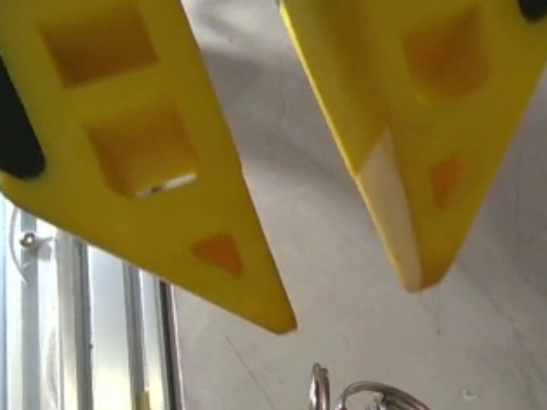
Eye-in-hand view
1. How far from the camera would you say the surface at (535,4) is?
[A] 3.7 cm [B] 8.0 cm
B
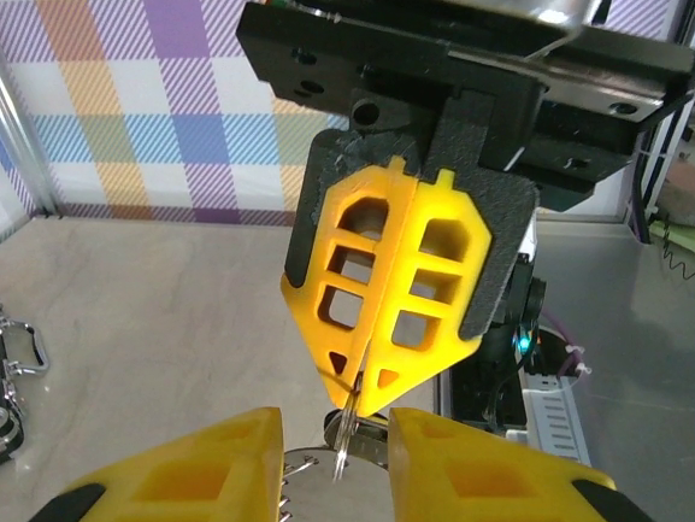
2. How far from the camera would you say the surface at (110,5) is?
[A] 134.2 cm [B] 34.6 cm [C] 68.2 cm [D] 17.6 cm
C
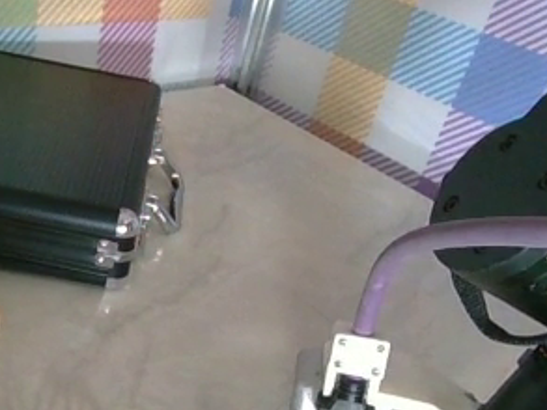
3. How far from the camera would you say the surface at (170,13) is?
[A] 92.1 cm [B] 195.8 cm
A
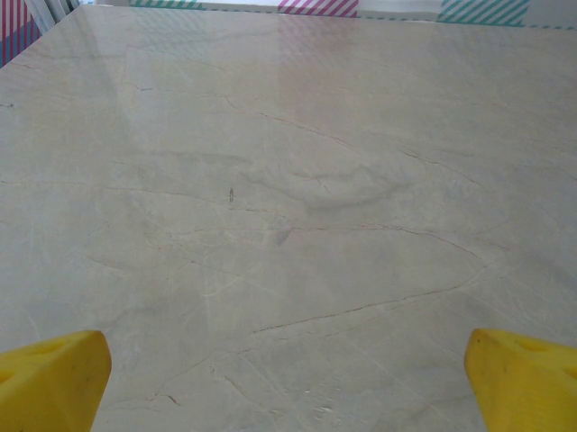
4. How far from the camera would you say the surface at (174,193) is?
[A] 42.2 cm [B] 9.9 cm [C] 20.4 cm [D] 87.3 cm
C
